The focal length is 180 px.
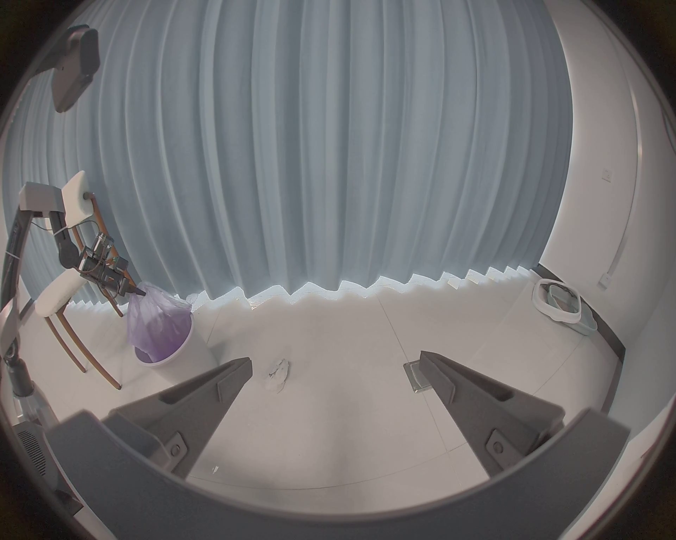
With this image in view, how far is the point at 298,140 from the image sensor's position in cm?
55.9

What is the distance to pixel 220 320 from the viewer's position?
2.470ft

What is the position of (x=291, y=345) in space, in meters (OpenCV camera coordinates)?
(-0.185, 0.287, 0.670)

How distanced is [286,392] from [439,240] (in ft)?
3.083

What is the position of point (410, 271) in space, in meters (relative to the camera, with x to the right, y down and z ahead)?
(0.374, -0.003, 0.918)

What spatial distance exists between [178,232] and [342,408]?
3.226 feet

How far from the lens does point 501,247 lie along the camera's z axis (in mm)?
922

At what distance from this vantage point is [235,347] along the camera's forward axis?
63.8 centimetres

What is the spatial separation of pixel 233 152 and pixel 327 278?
0.654 m

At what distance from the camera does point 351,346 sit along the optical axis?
671mm

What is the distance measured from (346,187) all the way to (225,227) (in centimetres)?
49.3

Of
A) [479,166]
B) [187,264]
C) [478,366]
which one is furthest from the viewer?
[187,264]

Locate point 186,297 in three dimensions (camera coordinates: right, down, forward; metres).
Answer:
(-0.792, 0.132, 0.771)

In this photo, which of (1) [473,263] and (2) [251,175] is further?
(1) [473,263]

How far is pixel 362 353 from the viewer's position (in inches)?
25.35

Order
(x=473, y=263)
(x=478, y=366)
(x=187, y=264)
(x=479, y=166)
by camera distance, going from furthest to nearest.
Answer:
(x=473, y=263)
(x=187, y=264)
(x=479, y=166)
(x=478, y=366)

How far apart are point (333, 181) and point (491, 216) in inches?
34.74

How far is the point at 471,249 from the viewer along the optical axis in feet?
2.903

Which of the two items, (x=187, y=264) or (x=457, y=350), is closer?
(x=457, y=350)

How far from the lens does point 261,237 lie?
0.767 meters

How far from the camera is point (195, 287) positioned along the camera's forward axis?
0.812 m

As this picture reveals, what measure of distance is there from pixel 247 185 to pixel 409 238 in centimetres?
73.7
